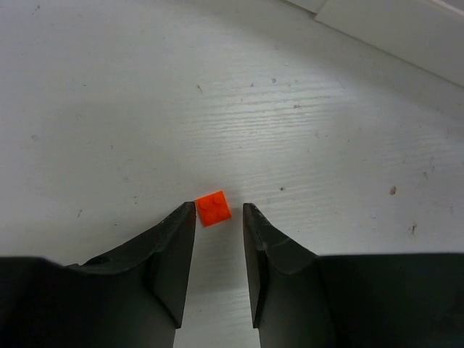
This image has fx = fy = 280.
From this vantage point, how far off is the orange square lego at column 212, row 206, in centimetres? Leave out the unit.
15.5
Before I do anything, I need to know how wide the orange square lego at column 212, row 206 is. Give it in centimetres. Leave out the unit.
1.6
